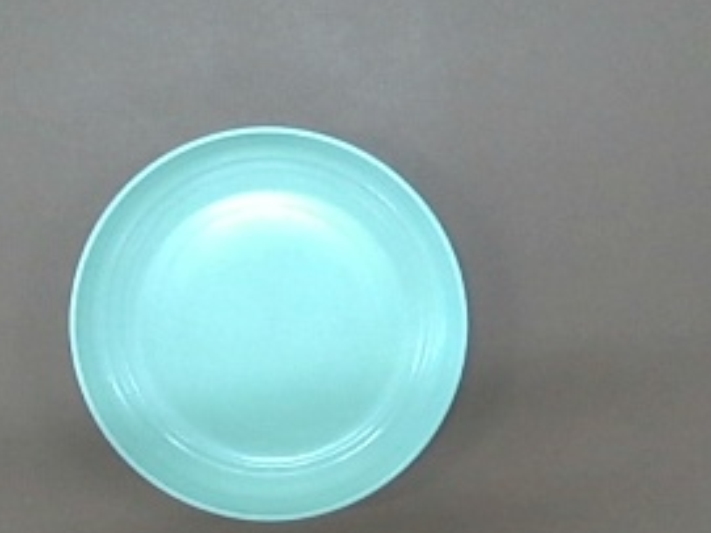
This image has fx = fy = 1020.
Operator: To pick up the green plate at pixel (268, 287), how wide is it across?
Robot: Around 19.5 centimeters
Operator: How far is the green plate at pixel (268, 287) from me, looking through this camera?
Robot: Around 52.0 centimeters
